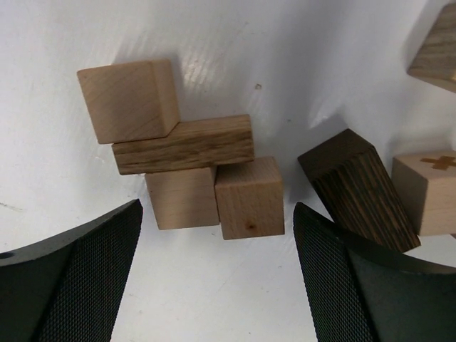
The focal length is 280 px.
### If you cropped rows off the top of the photo one at a time, which of the tan cube near (130, 97) or the dark brown cuboid would disappear first?
A: the tan cube B: the dark brown cuboid
A

### If a detector's box slid from the tan cube near (130, 97) onto the dark brown cuboid by mistake, did it slide right or left?
A: left B: right
B

### To close the horizontal gap between the dark brown cuboid and the gripper by moving only the gripper, should it be shifted left or right?
A: left B: right
B

